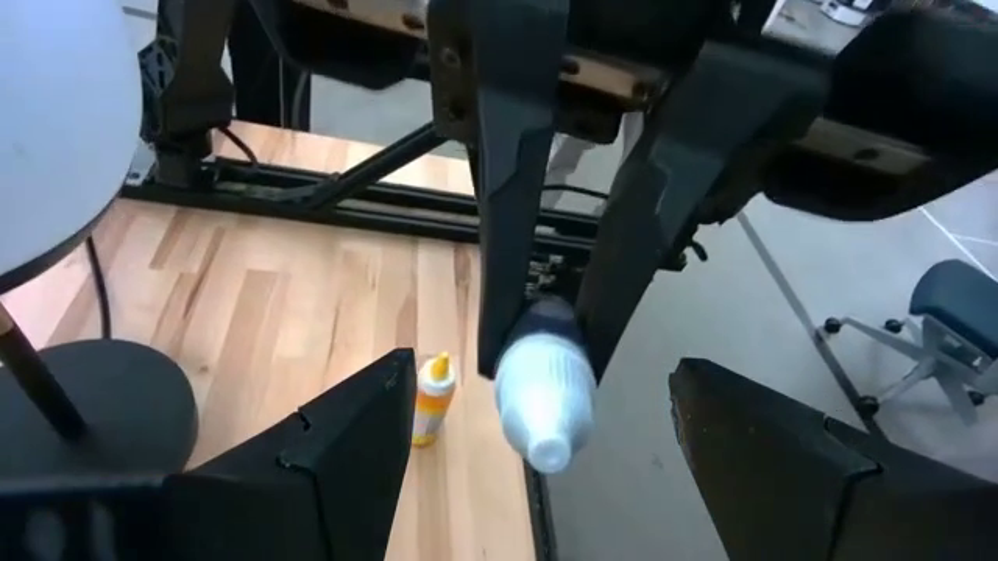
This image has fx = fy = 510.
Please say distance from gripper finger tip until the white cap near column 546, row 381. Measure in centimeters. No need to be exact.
3 cm
